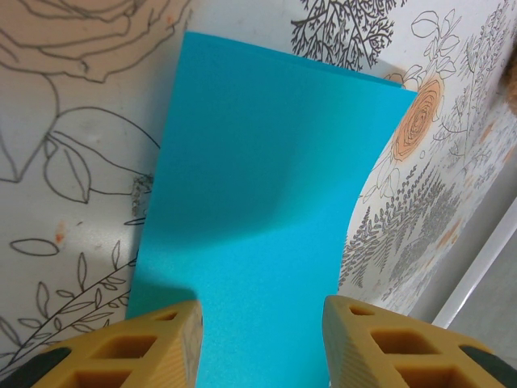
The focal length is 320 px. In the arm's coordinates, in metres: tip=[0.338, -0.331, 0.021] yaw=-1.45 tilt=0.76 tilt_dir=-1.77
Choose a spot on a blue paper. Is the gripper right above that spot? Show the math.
Blue paper: at (275, 137)
Spot straight below the gripper: (236, 287)
Gap right in the picture: about 0.016 m
Gap up in the picture: about 0.047 m
Picture right, in the arm's axes = (cos(yaw), sin(yaw)) = (cos(-1.45), sin(-1.45)) = (0.121, -0.993)
Picture up, in the arm's axes = (-sin(yaw), cos(yaw)) = (0.993, 0.121)
Move = gap right * picture right + gap up * picture up = 0.016 * (0.121, -0.993) + 0.047 * (0.993, 0.121) = (0.049, -0.010) m
Goal = tip + move = (0.338, -0.331) + (0.049, -0.010) = (0.387, -0.341) m
Distance to move = sqrt(0.049^2 + (-0.010)^2) = 0.050 m
Lined up (within 0.02 m)? 0.050 >= 0.02, so no
